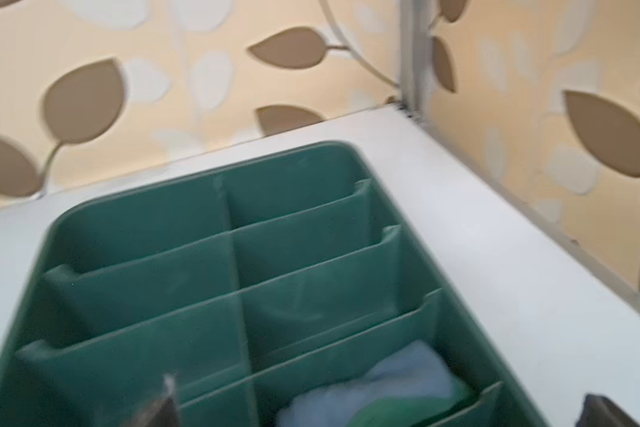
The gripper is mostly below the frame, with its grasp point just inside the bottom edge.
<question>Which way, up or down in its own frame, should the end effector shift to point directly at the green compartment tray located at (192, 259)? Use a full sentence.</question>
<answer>In the end effector's frame, the vertical direction toward the green compartment tray located at (192, 259) is down.</answer>
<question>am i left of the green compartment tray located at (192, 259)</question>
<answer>Nope</answer>
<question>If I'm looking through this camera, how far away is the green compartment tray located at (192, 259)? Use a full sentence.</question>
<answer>The camera's distance to the green compartment tray located at (192, 259) comes out to 29.6 cm.</answer>
